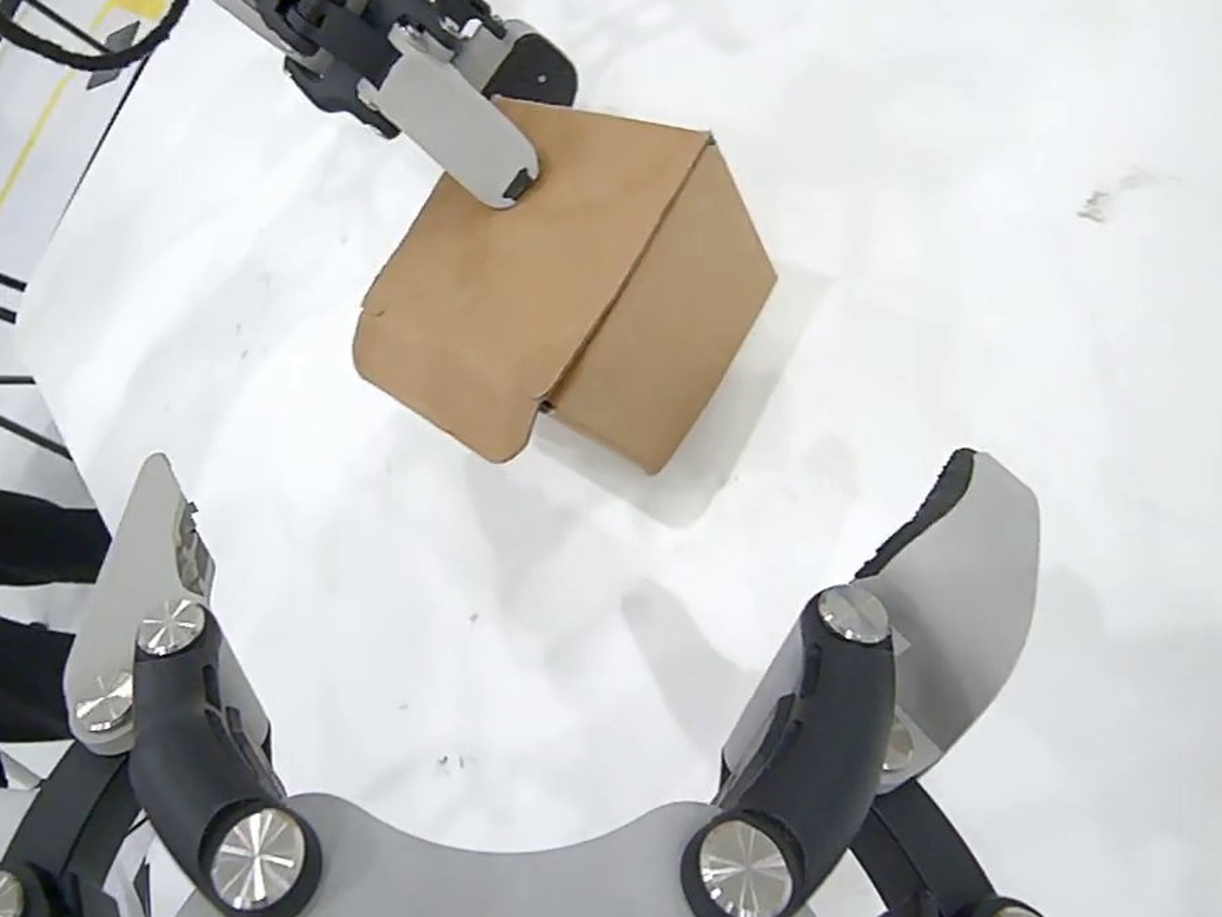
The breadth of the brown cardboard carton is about 11 centimeters.
